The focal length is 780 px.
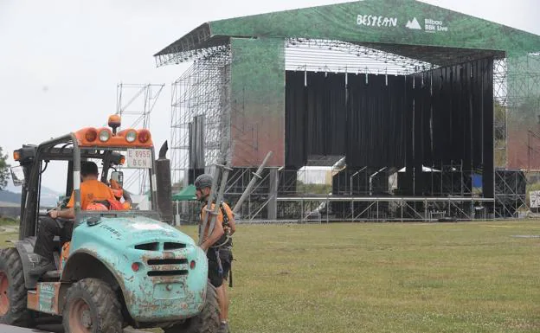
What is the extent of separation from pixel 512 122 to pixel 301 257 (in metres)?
39.5

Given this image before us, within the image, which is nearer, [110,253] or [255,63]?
[110,253]

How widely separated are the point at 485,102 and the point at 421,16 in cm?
840

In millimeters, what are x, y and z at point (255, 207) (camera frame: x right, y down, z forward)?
(-1015, 2892, 55188)

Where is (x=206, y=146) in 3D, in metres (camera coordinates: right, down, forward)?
(-4.50, -1.41, 54.91)

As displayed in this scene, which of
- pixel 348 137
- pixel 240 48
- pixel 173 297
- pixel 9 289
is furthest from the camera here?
pixel 348 137

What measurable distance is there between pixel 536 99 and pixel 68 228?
54.5 m

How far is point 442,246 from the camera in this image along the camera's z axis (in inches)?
1058

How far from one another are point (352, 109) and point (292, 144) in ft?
20.5

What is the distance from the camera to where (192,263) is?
7773 mm

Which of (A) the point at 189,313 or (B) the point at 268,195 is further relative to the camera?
(B) the point at 268,195

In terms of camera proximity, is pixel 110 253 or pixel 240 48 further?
pixel 240 48

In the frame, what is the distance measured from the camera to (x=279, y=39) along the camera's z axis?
2060 inches

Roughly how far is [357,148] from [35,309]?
54788mm

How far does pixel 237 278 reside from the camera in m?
16.4

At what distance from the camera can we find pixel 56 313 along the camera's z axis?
28.1 feet

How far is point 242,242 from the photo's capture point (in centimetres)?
2984

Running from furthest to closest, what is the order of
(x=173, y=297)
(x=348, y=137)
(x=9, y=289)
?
1. (x=348, y=137)
2. (x=9, y=289)
3. (x=173, y=297)

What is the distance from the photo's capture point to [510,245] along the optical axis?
87.1 feet

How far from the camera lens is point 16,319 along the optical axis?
9.48 m

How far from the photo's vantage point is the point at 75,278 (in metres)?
8.45

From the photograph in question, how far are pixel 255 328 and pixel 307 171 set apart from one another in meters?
52.7

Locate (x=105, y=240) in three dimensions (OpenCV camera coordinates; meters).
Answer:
(-1.65, 0.75, 7.79)
